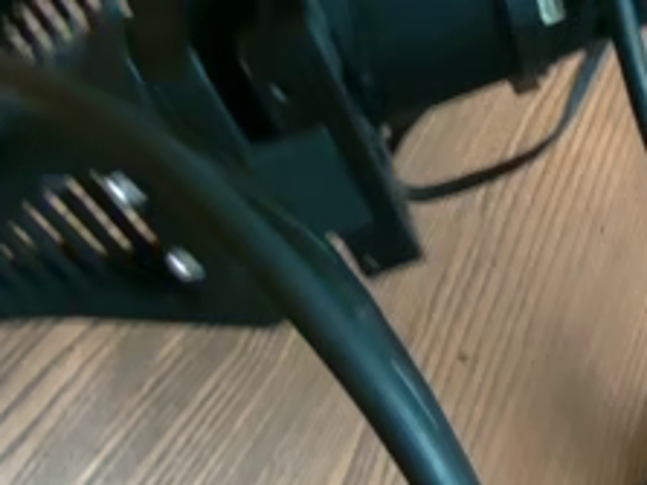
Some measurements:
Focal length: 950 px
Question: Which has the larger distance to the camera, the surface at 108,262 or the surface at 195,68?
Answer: It would be the surface at 108,262.

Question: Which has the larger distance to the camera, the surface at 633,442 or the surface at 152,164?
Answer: It would be the surface at 633,442.

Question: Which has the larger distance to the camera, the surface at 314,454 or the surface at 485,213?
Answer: It would be the surface at 485,213.

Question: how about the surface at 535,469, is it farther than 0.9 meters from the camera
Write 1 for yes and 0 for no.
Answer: 0

